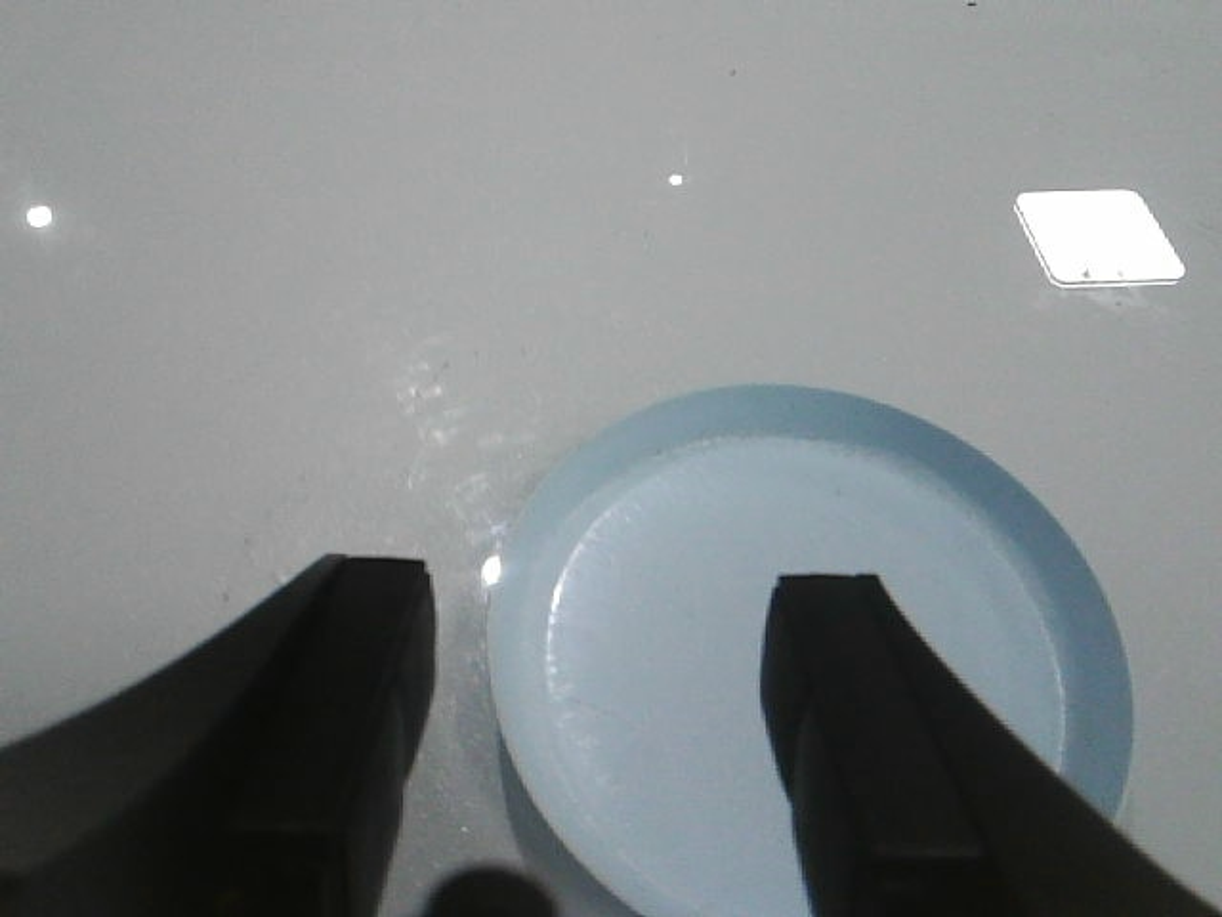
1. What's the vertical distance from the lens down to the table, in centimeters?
~27 centimeters
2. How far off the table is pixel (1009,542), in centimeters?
~0 centimeters
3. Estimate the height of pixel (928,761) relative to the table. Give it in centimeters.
~19 centimeters
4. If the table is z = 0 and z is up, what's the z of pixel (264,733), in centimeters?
~19 centimeters
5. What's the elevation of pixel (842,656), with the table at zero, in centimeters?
~18 centimeters
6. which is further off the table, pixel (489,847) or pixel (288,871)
pixel (288,871)
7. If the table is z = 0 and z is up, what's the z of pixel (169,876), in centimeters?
~19 centimeters
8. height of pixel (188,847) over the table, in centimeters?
~19 centimeters
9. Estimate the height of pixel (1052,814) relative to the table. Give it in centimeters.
~19 centimeters
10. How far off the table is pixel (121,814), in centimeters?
~20 centimeters
